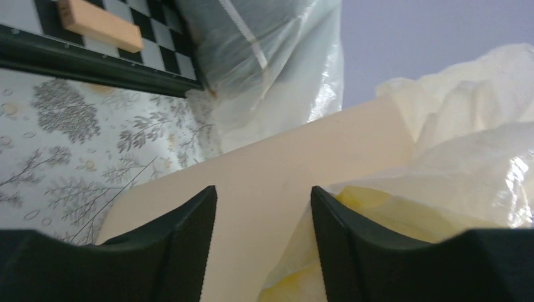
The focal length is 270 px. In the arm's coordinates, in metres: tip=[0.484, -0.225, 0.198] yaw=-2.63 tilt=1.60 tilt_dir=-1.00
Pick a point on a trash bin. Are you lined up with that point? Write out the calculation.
Trash bin: pixel (283, 170)
Where the gripper would land if it went straight down: (52, 247)
Offset right in the picture ≈ 0.021 m
Offset up in the picture ≈ 0.027 m
Picture right, in the arm's axes = (cos(yaw), sin(yaw)) = (cos(-2.63), sin(-2.63)) = (-0.872, -0.490)
Picture up, in the arm's axes = (-sin(yaw), cos(yaw)) = (0.490, -0.872)
Move = offset right * picture right + offset up * picture up = 0.021 * (-0.872, -0.490) + 0.027 * (0.490, -0.872) = (-0.005, -0.034) m
Goal = tip + move = (0.484, -0.225) + (-0.005, -0.034) = (0.479, -0.259) m
Length of the move = sqrt((-0.005)^2 + (-0.034)^2) = 0.034 m
Lined up (within 0.02 m)? 0.034 >= 0.02, so no
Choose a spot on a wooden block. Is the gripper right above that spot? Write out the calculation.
Wooden block: pixel (101, 24)
Where the gripper would land if it went straight down: (52, 247)
Offset right in the picture ≈ -0.088 m, ignoring height (the point only appears right of the landing spot because of the viewpoint)
Offset up in the picture ≈ 0.163 m
Picture right, in the arm's axes = (cos(yaw), sin(yaw)) = (cos(-2.63), sin(-2.63)) = (-0.872, -0.490)
Picture up, in the arm's axes = (-sin(yaw), cos(yaw)) = (0.490, -0.872)
Move = offset right * picture right + offset up * picture up = -0.088 * (-0.872, -0.490) + 0.163 * (0.490, -0.872) = (0.157, -0.099) m
Goal = tip + move = (0.484, -0.225) + (0.157, -0.099) = (0.641, -0.324) m
Length of the move = sqrt(0.157^2 + (-0.099)^2) = 0.186 m
Lined up (within 0.02 m)? 0.186 >= 0.02, so no
